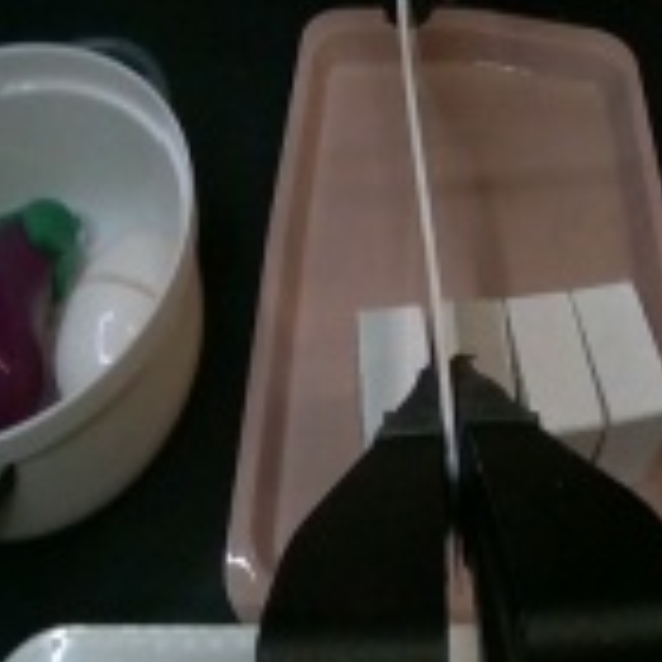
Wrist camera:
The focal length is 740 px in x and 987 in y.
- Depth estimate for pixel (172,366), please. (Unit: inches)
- 8.9 in or so.
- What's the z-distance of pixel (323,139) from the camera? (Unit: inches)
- The depth is 11.9 in.
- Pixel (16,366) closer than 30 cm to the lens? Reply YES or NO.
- YES.
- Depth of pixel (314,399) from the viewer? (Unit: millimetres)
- 251 mm or so.
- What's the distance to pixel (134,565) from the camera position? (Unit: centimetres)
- The depth is 23.0 cm.
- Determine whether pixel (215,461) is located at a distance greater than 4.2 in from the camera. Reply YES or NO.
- YES.
